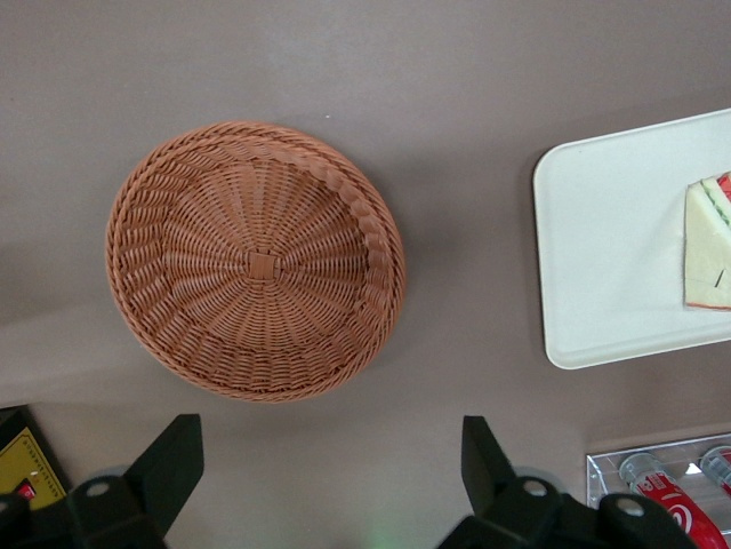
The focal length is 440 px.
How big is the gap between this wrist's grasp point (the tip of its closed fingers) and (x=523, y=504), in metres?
0.080

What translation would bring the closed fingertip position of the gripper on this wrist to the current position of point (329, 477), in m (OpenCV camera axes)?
(-0.041, 0.215, 0.437)

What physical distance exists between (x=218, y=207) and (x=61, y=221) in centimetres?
17.6

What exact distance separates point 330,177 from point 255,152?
7.5cm

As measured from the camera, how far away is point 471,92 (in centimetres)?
42.6

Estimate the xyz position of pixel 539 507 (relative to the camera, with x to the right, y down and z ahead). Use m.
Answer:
(0.038, 0.050, 0.097)

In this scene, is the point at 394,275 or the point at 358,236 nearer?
the point at 394,275

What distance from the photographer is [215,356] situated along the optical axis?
498mm

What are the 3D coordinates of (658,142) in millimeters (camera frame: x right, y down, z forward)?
(293, -139, 444)

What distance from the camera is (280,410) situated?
1.832 feet

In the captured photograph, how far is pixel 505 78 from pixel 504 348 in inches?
11.69

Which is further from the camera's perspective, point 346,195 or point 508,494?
point 346,195

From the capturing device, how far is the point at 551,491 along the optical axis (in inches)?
4.03

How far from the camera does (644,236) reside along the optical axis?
48.0cm

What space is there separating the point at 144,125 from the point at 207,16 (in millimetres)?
119

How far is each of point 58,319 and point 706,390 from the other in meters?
0.793

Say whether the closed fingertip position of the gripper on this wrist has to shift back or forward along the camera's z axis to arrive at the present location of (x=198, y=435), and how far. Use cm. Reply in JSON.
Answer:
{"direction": "back", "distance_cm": 1.8}

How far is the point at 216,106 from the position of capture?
42.8 centimetres

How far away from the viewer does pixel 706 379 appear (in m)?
0.550

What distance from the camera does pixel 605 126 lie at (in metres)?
0.439

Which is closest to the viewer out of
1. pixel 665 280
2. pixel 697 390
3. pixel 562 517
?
pixel 562 517

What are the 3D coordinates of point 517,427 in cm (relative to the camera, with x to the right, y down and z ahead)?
(19.4, 19.1, 57.4)

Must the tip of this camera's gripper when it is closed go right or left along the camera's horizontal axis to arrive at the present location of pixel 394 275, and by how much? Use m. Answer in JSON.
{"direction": "right", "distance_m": 0.038}

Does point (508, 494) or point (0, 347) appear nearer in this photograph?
point (508, 494)

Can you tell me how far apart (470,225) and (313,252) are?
0.169 metres

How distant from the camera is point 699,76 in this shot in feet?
1.388

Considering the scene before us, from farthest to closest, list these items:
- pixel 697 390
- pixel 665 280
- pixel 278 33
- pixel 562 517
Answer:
pixel 697 390, pixel 665 280, pixel 278 33, pixel 562 517
